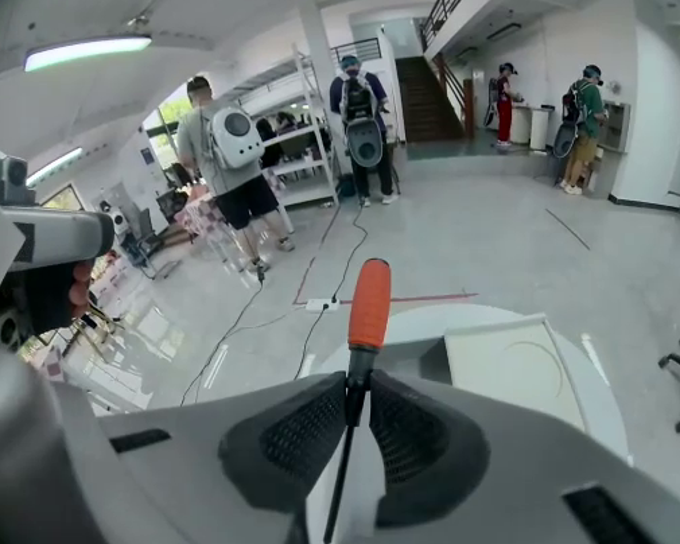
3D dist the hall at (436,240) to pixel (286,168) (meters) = 2.00
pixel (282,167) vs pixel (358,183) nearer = pixel (358,183)
